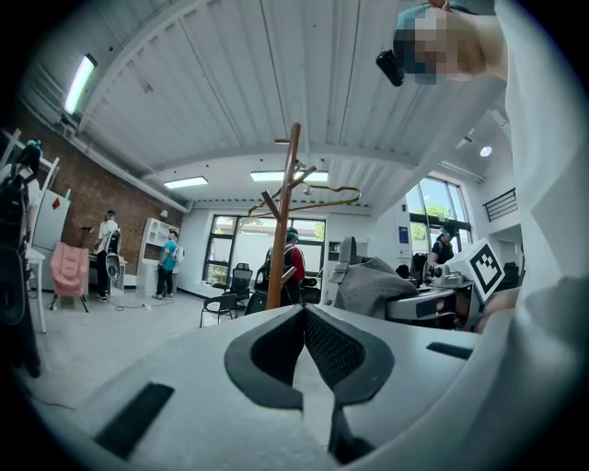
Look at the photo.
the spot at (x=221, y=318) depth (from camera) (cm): 229.5
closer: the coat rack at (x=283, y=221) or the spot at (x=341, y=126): coat rack at (x=283, y=221)
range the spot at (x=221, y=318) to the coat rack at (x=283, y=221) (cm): 294.8
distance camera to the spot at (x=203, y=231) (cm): 380.9
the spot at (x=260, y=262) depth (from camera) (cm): 367.2
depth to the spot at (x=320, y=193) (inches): 126.7
